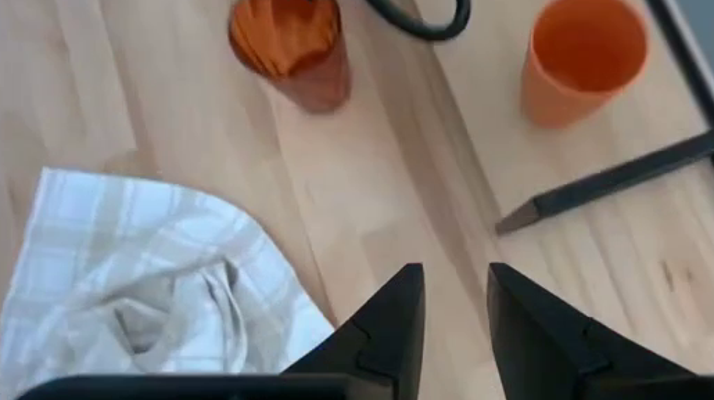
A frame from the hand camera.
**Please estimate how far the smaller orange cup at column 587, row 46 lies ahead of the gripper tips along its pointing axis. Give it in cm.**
27.5 centimetres

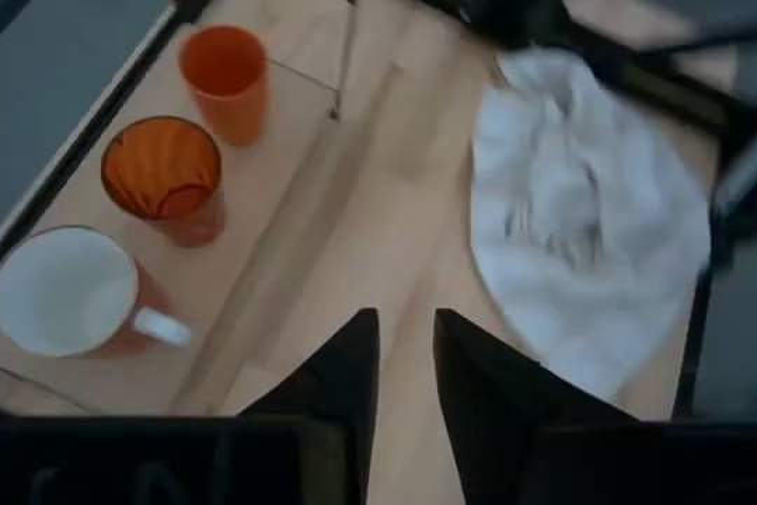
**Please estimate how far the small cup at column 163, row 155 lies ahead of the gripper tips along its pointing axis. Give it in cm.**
29.3 centimetres

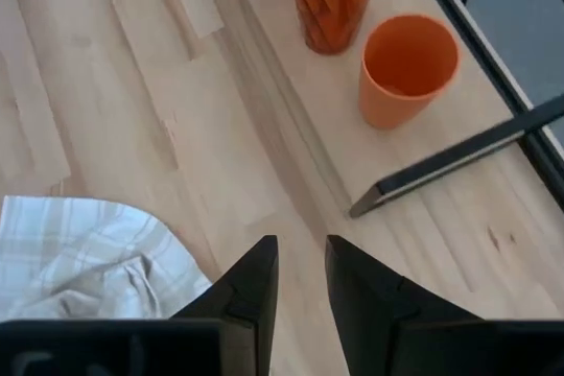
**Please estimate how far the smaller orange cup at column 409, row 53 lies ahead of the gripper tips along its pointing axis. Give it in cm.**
25.2 centimetres

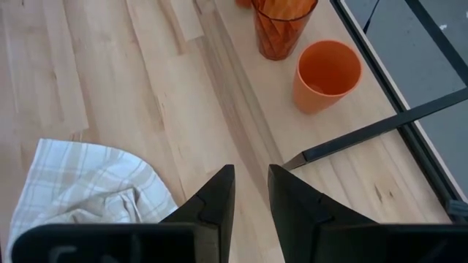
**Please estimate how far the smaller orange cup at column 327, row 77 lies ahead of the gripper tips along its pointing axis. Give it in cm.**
27.0 centimetres

